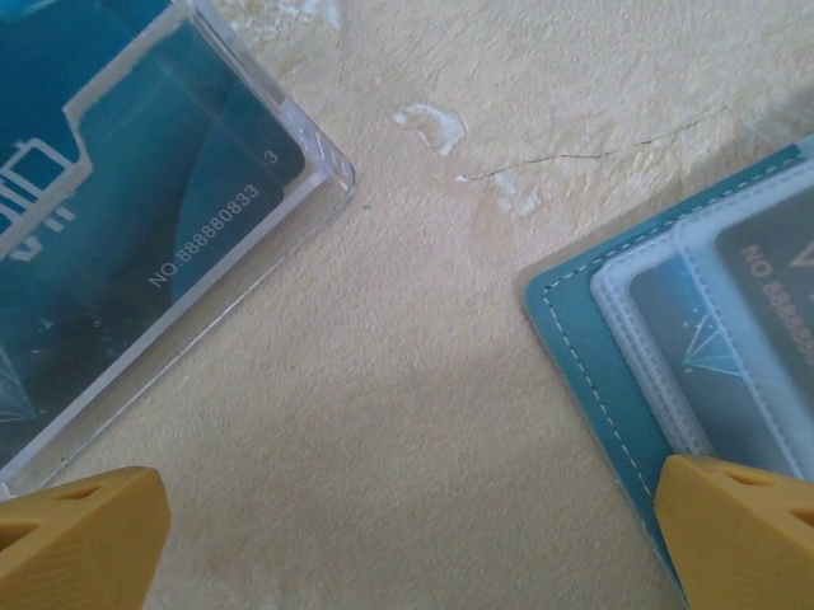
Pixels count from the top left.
Q: Operator question: is the black VIP credit card at pixel (767, 250) to the gripper's left in this view?
(A) No
(B) Yes
A: (A) No
Q: how far forward along the gripper's pointing direction is the black VIP credit card at pixel (767, 250) relative to the finger tips
A: 0.015 m.
